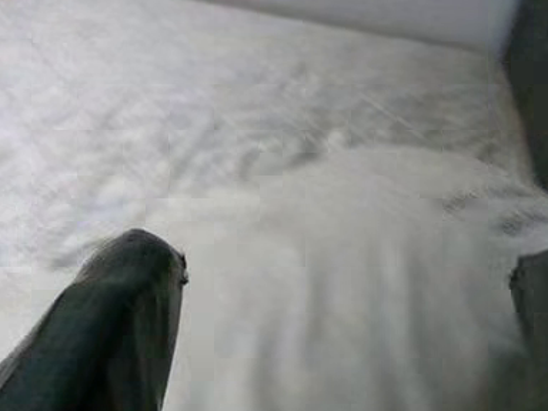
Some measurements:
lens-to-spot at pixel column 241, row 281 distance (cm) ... 37
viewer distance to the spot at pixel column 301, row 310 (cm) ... 35
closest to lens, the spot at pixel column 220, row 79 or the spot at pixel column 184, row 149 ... spot at pixel column 184, row 149
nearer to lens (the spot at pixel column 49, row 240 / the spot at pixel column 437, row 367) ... spot at pixel column 437, row 367
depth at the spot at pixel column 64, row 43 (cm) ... 108
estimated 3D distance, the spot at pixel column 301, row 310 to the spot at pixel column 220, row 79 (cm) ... 74
